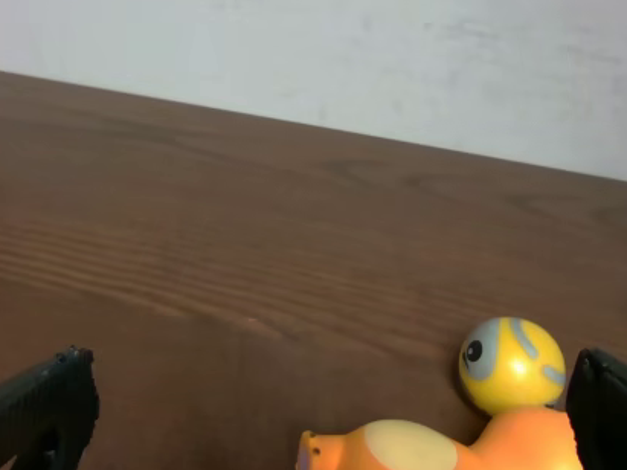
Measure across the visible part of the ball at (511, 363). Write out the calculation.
Real span ≈ 5.6 cm
Edges: (460, 372), (562, 355)
Apparent span = √((562 - 460)² + (372 - 355)²) = 103 px
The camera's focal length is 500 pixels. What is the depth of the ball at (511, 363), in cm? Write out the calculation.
Depth = focal length × real span / apparent span = 500 × 5.6 / 103 = 27.2 cm
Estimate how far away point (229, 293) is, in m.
0.354
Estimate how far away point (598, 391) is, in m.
0.087
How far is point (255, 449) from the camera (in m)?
0.258
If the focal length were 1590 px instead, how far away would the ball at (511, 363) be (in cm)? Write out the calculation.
Depth = focal length × real span / apparent span = 1590 × 5.6 / 103 = 86.4 cm
